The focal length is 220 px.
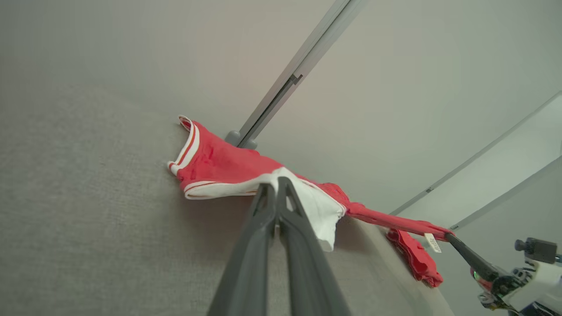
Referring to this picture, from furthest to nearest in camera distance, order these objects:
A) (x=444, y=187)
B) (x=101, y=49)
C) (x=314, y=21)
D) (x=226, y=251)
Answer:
(x=444, y=187), (x=314, y=21), (x=101, y=49), (x=226, y=251)

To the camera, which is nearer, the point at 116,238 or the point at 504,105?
the point at 116,238

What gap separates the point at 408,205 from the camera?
1.268 meters

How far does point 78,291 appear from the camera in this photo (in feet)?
0.415

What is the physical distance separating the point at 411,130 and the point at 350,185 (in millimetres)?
352

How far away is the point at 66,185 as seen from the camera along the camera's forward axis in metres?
0.166

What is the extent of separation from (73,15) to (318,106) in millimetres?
631

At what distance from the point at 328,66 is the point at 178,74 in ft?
1.365

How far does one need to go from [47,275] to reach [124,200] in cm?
7.6

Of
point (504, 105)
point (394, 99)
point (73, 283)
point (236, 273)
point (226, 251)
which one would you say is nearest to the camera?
point (236, 273)

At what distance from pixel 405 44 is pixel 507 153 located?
879 millimetres

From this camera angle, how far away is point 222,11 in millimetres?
477

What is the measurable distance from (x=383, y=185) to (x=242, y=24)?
38.18 inches

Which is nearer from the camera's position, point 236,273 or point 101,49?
point 236,273

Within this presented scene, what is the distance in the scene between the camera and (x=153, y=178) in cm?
22.7

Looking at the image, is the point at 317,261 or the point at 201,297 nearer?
the point at 317,261

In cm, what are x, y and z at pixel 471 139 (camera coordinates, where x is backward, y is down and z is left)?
(-103.7, -13.5, -95.4)

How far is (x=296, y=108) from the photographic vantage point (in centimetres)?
69.2

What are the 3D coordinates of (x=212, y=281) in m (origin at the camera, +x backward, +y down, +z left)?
(-0.186, 0.101, 0.060)

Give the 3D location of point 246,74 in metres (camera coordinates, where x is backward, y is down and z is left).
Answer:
(-0.586, -0.254, 0.093)

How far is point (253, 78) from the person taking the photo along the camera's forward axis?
1.961ft

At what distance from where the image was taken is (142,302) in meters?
0.144

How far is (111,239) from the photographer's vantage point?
0.522 feet
